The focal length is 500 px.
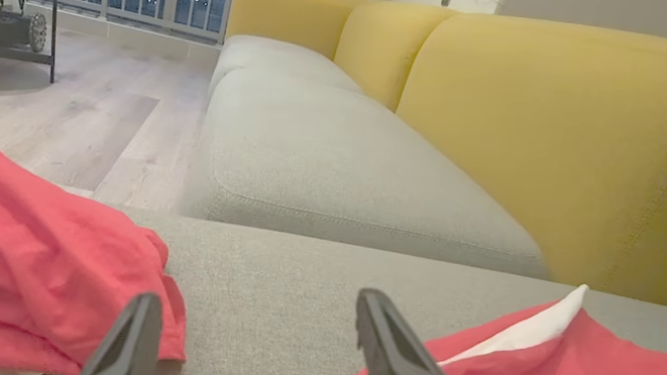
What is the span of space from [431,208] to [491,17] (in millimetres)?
771

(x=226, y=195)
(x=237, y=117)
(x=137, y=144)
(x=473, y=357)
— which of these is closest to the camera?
(x=473, y=357)

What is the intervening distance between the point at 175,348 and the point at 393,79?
4.935 ft

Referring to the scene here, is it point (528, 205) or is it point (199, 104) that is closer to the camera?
point (528, 205)

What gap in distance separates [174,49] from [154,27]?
11.02 inches

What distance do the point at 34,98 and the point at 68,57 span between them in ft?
2.516

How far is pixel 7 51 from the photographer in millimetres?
1944

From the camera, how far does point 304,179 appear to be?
704mm

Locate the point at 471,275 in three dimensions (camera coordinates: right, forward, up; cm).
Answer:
(13.3, 50.6, -8.8)

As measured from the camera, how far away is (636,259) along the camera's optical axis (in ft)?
2.380

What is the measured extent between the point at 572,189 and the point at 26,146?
52.49 inches

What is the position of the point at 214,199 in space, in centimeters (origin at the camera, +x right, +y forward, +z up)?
(-16.3, 66.2, -1.5)

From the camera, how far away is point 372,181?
2.480ft

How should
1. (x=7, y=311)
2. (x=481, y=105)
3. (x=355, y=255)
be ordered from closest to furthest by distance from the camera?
(x=7, y=311) → (x=355, y=255) → (x=481, y=105)

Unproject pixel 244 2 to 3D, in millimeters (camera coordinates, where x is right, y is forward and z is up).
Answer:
(-446, 2484, 919)

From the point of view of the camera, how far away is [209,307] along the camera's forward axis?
12.90 inches

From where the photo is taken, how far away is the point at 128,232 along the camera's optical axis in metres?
0.285

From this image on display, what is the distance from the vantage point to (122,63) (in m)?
2.576

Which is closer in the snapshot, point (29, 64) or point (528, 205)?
point (528, 205)

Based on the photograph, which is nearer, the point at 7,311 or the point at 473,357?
the point at 7,311

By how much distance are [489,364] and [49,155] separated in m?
1.362

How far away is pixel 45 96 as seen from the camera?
5.707ft

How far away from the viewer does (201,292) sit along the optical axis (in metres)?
0.341
